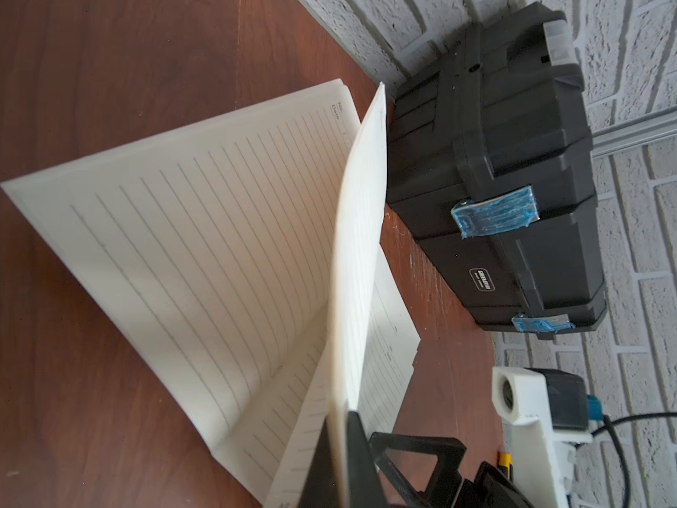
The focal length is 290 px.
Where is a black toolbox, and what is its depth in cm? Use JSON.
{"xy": [489, 129], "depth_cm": 23.9}
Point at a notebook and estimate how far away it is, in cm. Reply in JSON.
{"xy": [213, 226], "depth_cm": 16.4}
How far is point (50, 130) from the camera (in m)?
0.122
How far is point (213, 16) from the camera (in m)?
0.191
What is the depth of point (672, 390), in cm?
47.8
